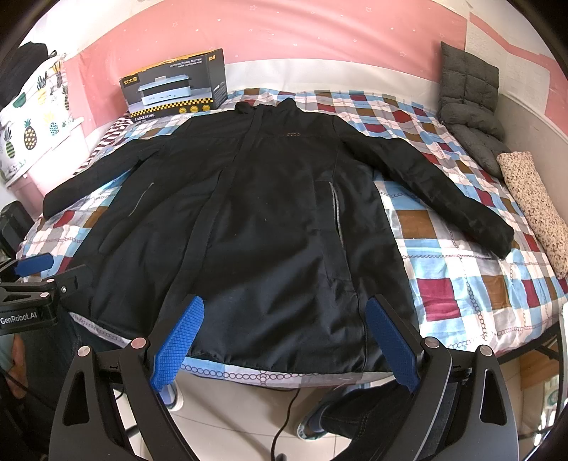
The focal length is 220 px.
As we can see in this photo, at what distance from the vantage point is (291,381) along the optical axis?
0.660 feet

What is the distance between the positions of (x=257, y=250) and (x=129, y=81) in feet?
3.038

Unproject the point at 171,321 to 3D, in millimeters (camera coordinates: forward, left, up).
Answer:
(81, 48, -36)

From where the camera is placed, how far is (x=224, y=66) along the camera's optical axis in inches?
28.05

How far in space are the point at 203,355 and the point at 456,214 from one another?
435 mm

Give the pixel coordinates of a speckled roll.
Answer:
(536, 209)

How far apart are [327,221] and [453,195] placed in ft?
0.954

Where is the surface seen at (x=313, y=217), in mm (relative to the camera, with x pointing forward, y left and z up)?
(296, -41, 29)

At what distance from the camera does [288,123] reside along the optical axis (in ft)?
1.697

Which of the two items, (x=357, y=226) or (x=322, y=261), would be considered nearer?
(x=322, y=261)

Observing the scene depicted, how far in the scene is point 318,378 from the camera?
0.198 meters

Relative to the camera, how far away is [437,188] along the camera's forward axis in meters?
0.355

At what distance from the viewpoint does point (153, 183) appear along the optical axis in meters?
0.368

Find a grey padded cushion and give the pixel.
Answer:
[469,103]

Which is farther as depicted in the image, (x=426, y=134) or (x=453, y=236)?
(x=426, y=134)

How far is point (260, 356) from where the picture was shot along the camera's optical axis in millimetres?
187

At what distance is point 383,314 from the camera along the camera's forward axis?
0.089m

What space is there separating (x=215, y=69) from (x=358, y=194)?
2.378ft

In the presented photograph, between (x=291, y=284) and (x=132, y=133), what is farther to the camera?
(x=132, y=133)
